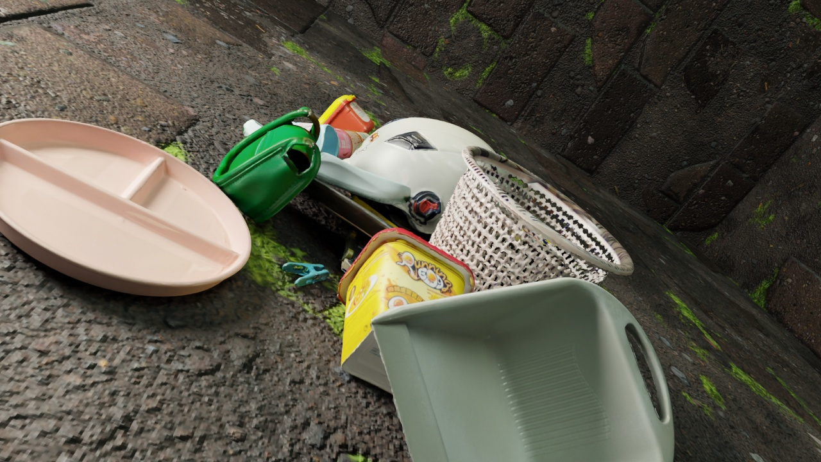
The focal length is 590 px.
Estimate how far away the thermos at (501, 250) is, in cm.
88.6
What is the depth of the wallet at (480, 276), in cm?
90.1
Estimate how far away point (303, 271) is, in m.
0.61
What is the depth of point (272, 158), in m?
0.62
